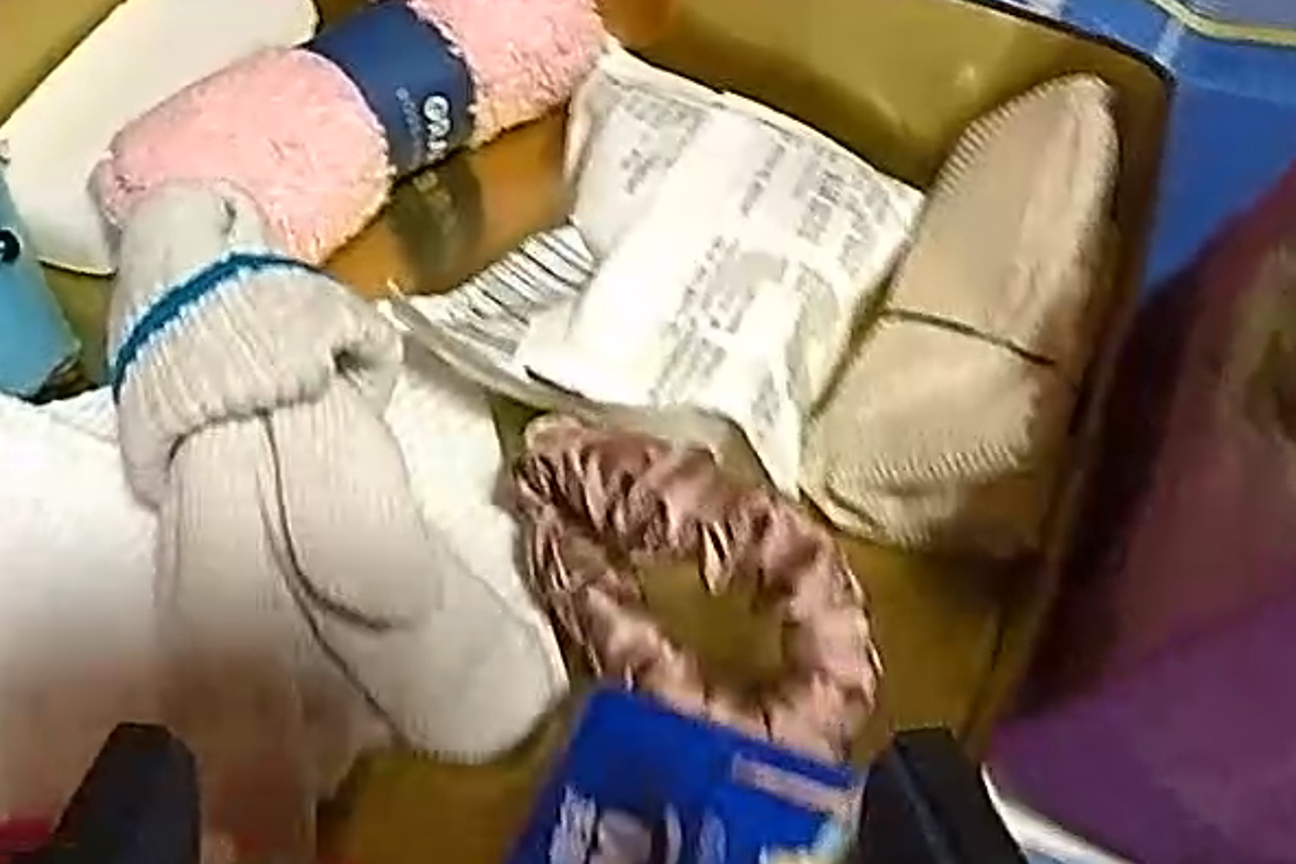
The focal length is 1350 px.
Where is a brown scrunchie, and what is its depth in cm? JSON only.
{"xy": [690, 578], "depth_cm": 22.2}
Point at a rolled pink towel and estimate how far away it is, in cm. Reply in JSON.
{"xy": [382, 121], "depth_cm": 28.6}
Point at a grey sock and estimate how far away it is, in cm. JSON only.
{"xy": [316, 501], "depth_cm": 22.4}
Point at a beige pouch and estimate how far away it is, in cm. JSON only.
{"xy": [975, 329], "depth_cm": 25.2}
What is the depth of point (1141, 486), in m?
0.193
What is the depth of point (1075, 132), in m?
0.257
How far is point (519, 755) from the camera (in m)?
0.223
